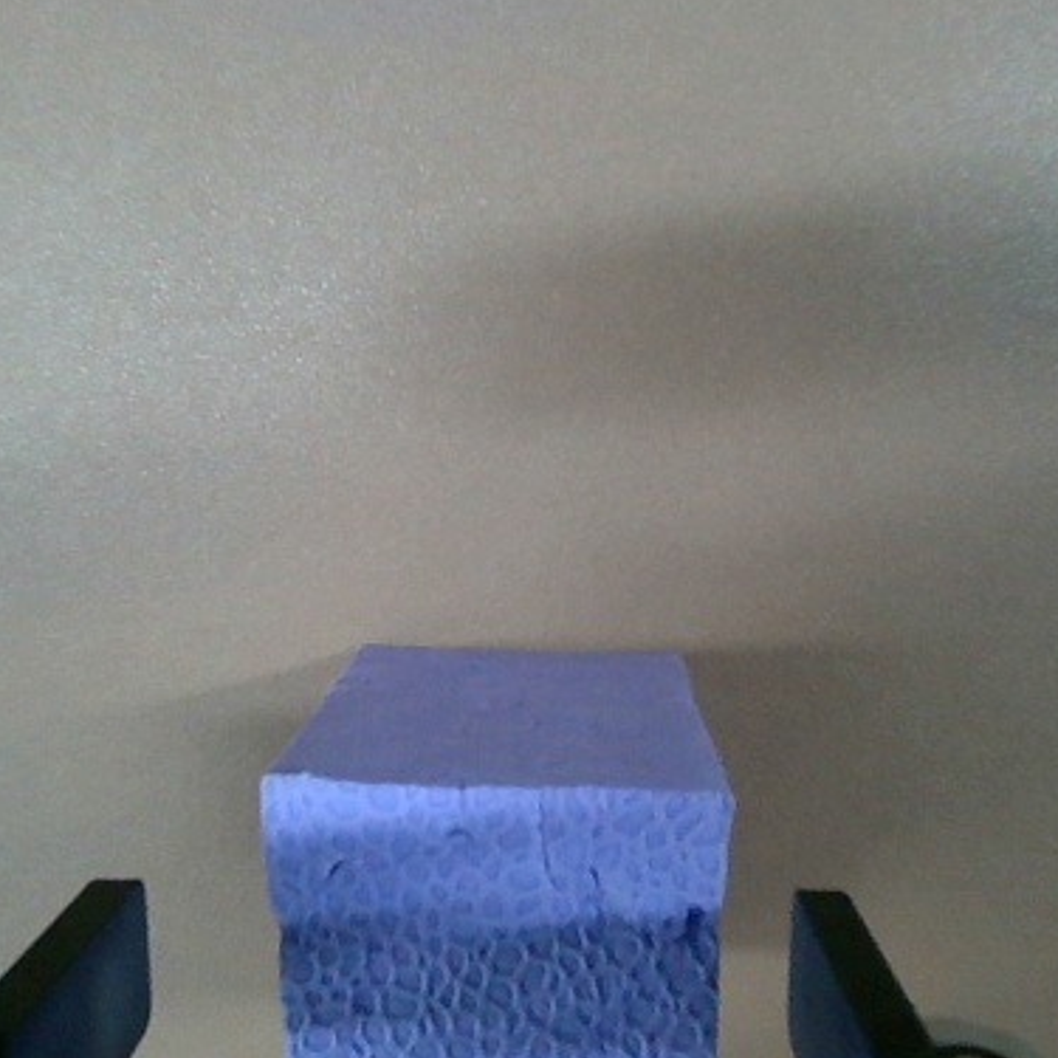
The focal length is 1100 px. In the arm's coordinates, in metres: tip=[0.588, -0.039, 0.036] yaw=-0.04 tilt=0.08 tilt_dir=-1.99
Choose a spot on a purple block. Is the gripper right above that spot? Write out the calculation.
Purple block: at (495, 828)
Where the gripper would land: (470, 944)
Error right in the image ≈ 0.006 m
Error up in the image ≈ 0.027 m
Image right, in the arm's axes = (cos(yaw), sin(yaw)) = (cos(-0.04), sin(-0.04)) = (0.999, -0.040)
Image up, in the arm's axes = (-sin(yaw), cos(yaw)) = (0.040, 0.999)
Move = error right × image right + error up × image up = 0.006 × (0.999, -0.040) + 0.027 × (0.040, 0.999) = (0.007, 0.027) m
Target = tip + move = (0.588, -0.039) + (0.007, 0.027) = (0.595, -0.012) m
Distance to move = √(0.007² + 0.027²) = 0.028 m
Lined up (within 0.02 m)? 0.028 ≥ 0.02, so no
